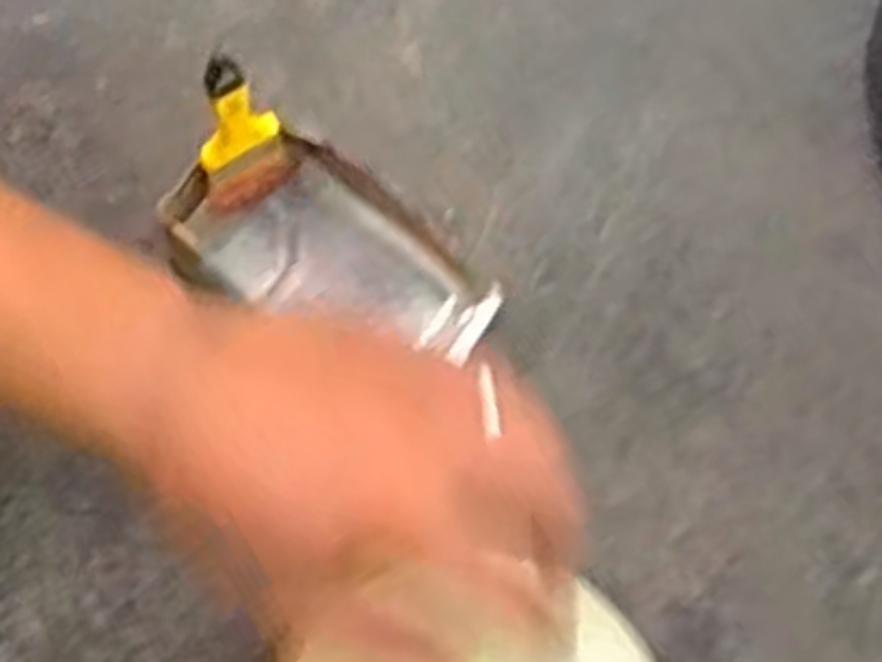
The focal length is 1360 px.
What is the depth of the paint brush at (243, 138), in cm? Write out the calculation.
Opposite edges: (233, 59), (233, 204)
Real size across the view ≈ 7.7 cm
Size in pixels = 204 − 59 = 145 px
Depth = focal length × real size ÷ size in pixels = 1360 × 7.7 ÷ 145 = 72.2 cm
